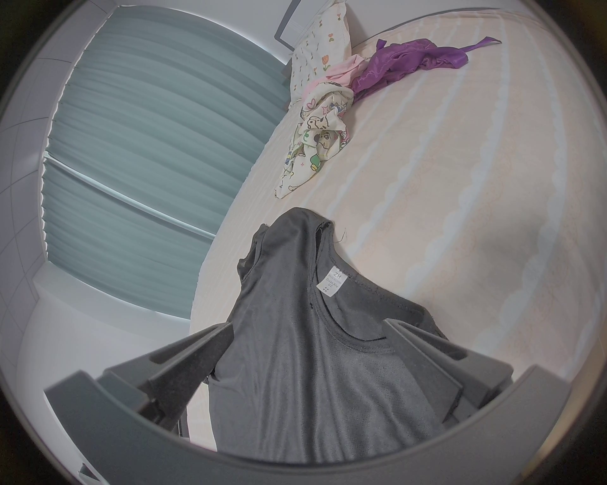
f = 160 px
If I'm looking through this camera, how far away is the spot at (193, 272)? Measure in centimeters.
175.5
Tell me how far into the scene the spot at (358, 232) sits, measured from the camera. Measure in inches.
7.4
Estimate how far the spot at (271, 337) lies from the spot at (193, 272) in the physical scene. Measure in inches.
78.9
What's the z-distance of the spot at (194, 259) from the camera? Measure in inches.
65.8
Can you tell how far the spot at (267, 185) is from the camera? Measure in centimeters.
56.6
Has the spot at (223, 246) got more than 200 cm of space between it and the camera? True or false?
false
